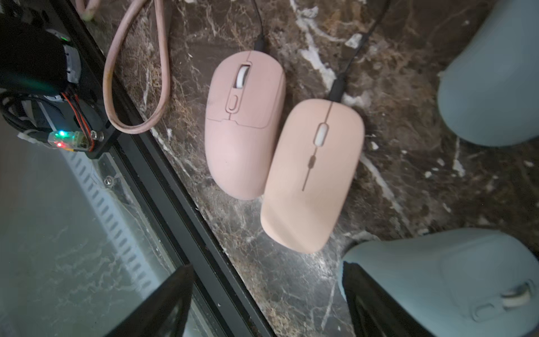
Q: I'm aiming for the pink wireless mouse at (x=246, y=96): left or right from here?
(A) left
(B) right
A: A
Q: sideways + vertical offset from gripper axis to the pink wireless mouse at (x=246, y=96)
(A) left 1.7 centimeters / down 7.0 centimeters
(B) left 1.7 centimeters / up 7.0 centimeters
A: B
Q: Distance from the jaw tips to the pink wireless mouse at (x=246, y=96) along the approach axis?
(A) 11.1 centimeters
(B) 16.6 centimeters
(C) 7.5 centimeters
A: C
